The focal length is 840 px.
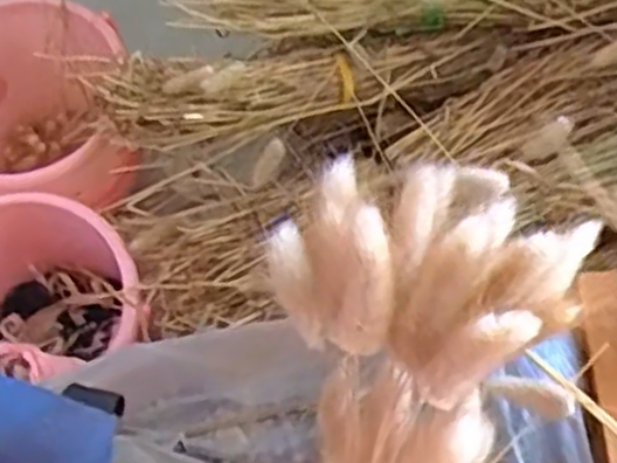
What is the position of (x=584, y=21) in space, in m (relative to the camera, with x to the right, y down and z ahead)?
(0.231, -0.176, 0.714)

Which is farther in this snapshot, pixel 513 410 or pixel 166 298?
pixel 166 298

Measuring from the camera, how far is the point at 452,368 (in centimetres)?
25.4

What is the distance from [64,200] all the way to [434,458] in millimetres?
594

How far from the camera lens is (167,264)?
0.76 metres

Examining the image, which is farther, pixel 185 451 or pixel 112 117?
pixel 112 117

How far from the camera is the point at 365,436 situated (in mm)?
302

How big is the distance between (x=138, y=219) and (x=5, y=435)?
0.46 m

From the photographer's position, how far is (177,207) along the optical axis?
2.665 feet

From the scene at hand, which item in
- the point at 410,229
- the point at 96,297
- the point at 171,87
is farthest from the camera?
the point at 96,297

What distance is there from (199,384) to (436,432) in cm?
25.0

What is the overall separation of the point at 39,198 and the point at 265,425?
429mm

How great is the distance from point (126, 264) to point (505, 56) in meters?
0.39

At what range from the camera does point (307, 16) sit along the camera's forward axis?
742mm

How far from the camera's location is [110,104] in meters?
0.76

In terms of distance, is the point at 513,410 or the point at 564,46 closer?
the point at 513,410

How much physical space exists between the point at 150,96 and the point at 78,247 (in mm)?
227

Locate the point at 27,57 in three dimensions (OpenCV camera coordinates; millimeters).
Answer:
(-309, -191, 907)

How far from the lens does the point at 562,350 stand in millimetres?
439

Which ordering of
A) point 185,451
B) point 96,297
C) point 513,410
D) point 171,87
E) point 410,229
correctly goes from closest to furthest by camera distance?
point 410,229
point 513,410
point 185,451
point 171,87
point 96,297

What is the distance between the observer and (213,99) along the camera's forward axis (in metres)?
0.74

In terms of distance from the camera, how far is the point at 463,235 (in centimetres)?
25.0

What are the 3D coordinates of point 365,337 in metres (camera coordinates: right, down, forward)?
(0.018, 0.033, 0.265)
